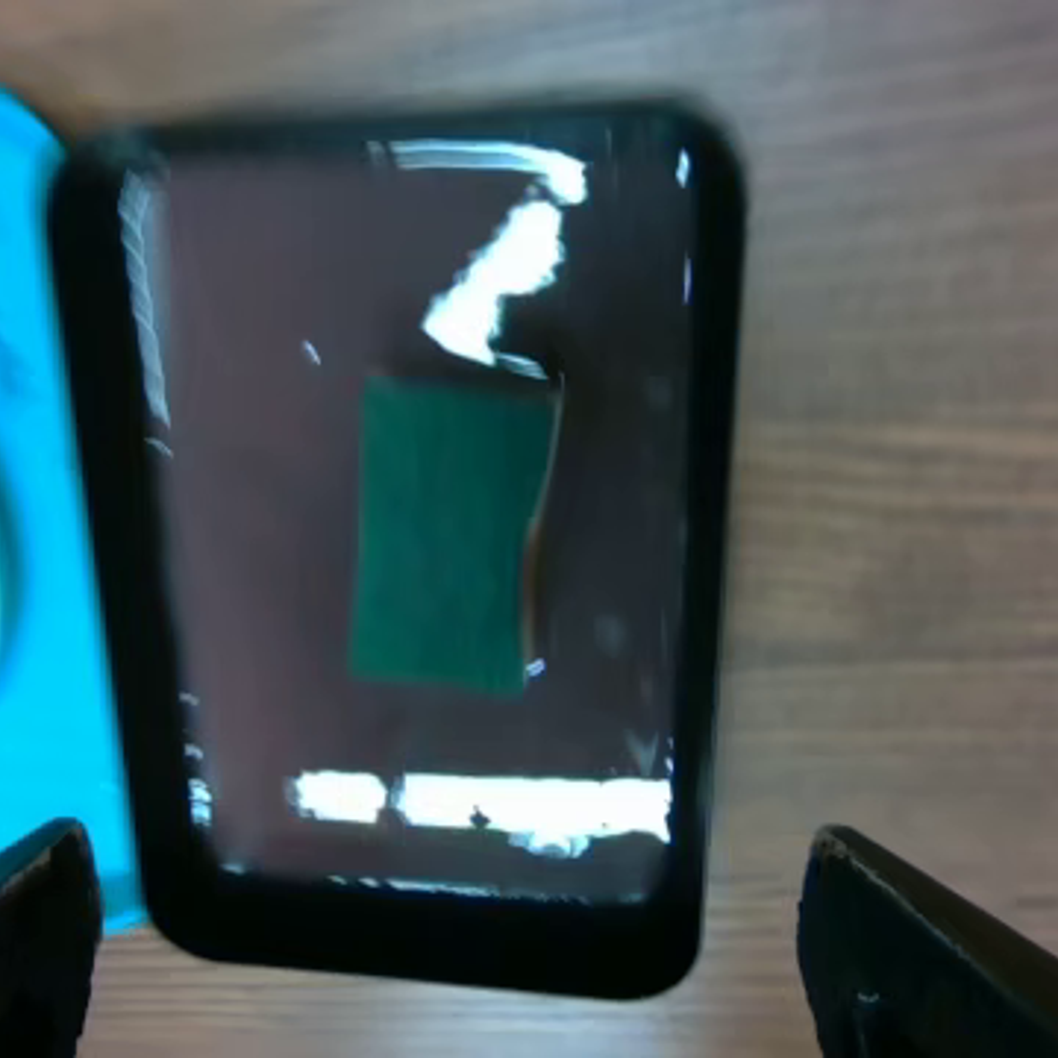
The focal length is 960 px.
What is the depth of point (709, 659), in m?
0.304
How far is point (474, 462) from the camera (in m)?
0.269
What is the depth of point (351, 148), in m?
0.273
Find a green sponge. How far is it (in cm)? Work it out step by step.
Location: (456, 439)
Edges: (438, 682), (462, 386)
Size in pixels = √((462 - 438)² + (682 - 386)²) = 297 px
Real size ≈ 8.9 cm
Distance = focal length · real size / size in pixels = 960 · 8.9 / 297 = 28.8 cm
